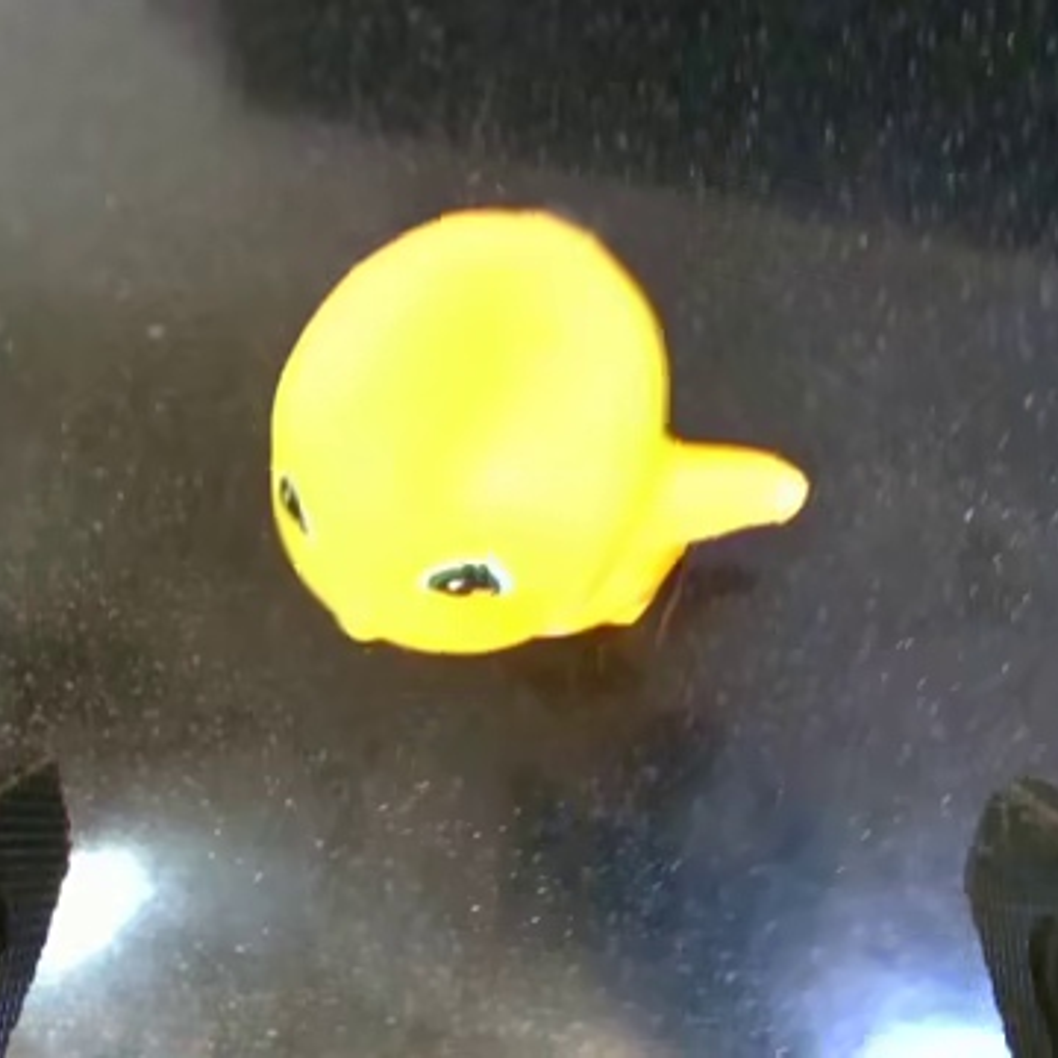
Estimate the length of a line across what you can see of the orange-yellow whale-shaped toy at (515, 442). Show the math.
True size ~ 6.7 cm
Edges: (325, 607), (656, 320)
Apparent size = sqrt((656 - 325)**2 + (607 - 320)**2) = 438 px
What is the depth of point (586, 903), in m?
0.238
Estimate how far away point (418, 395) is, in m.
0.132
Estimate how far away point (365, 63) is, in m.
0.312
